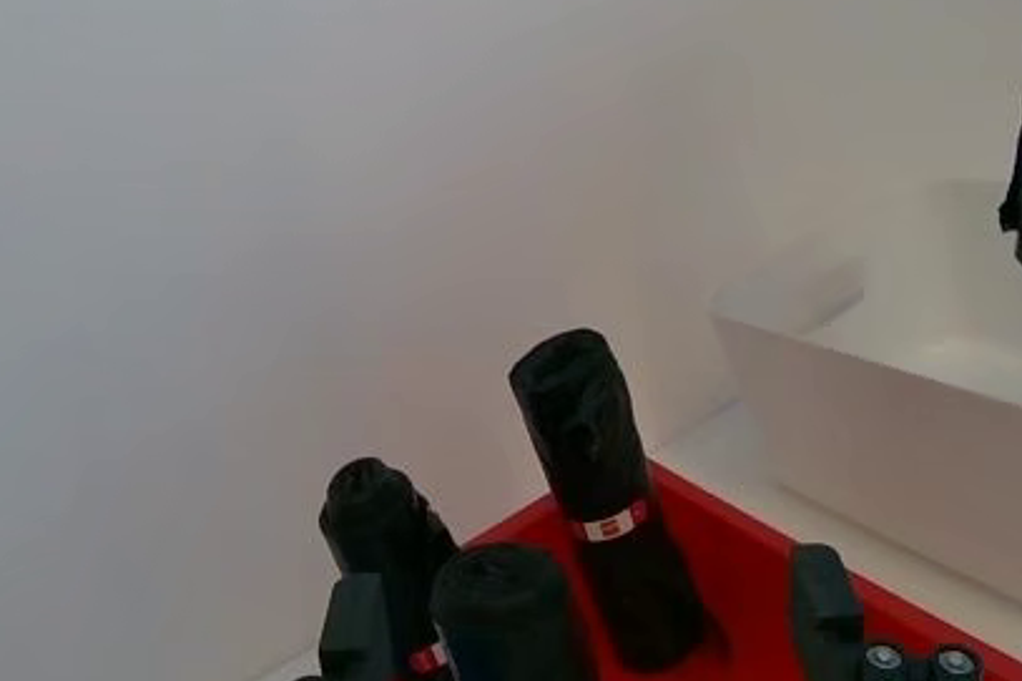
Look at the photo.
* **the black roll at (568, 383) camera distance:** 40 cm.
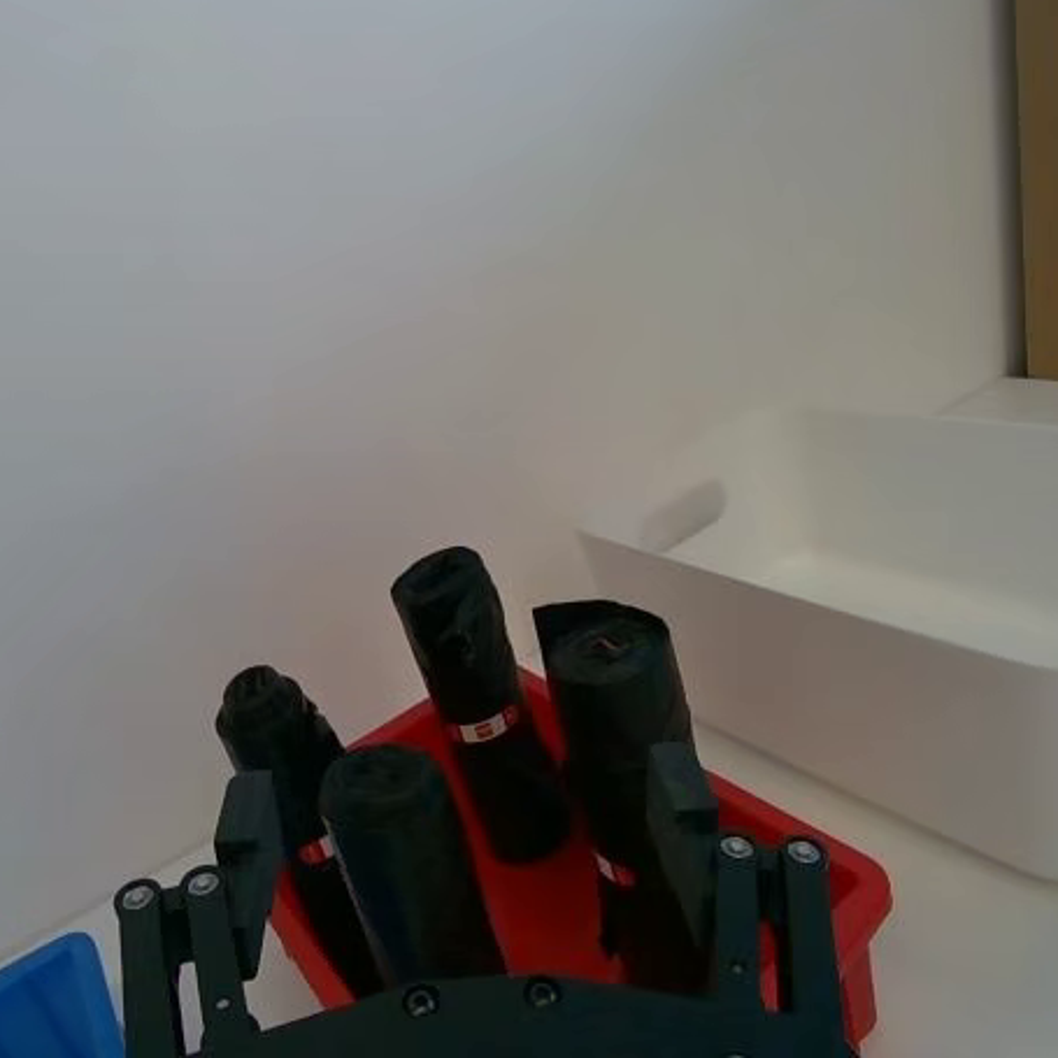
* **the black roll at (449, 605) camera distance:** 40 cm.
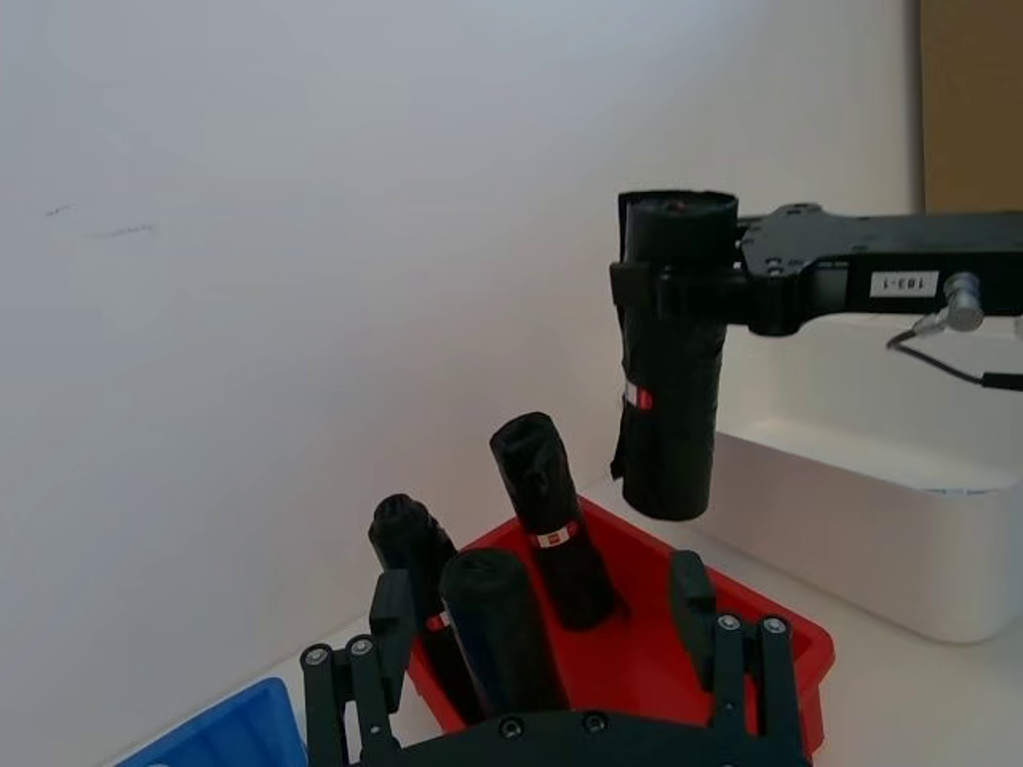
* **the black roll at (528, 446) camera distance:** 40 cm.
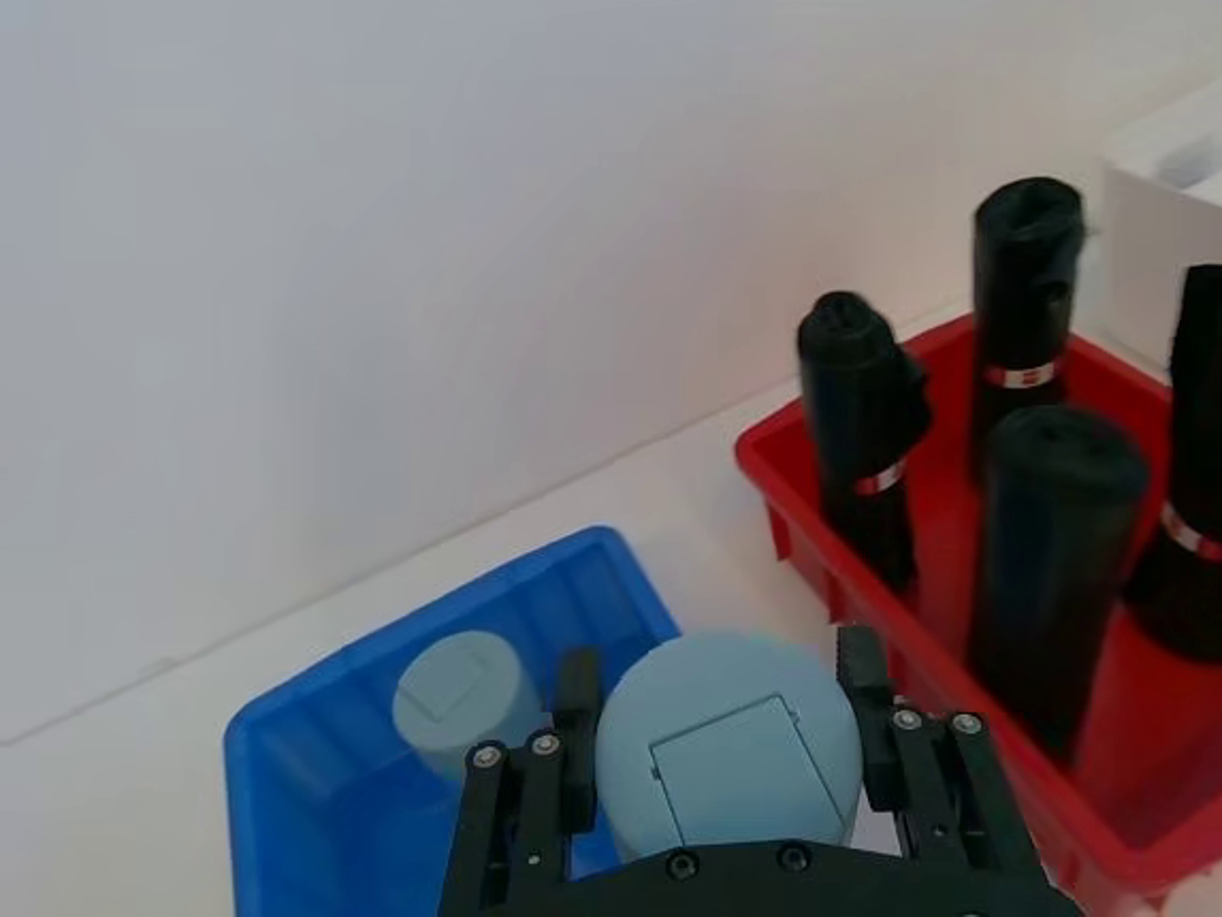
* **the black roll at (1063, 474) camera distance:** 23 cm.
